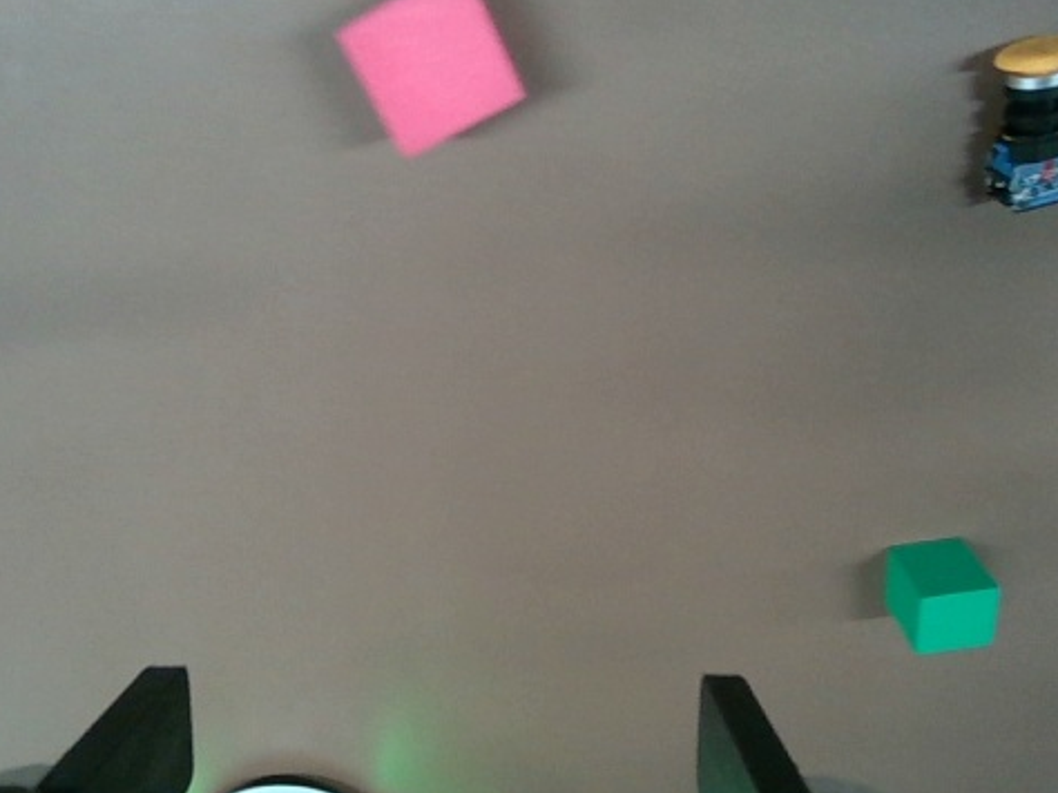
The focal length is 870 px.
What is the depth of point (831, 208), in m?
0.463
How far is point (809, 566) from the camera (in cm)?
57.9
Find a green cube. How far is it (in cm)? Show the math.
Position in the image: (943, 595)
Edge pixels: (886, 601), (999, 589)
Size in pixels = sqrt((999 - 886)^2 + (601 - 589)^2) = 114 px
Real size: about 6.9 cm
Distance = focal length * real size / size in pixels = 870 * 6.9 / 114 = 52.7 cm
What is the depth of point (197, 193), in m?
0.452
